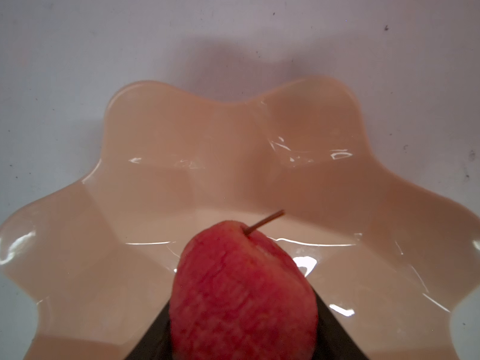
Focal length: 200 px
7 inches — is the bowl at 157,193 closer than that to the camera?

yep

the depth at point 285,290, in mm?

65 millimetres

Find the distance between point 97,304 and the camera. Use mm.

138 millimetres

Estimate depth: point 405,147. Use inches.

6.1 inches

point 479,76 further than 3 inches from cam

yep

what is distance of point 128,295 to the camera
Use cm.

14.8 centimetres

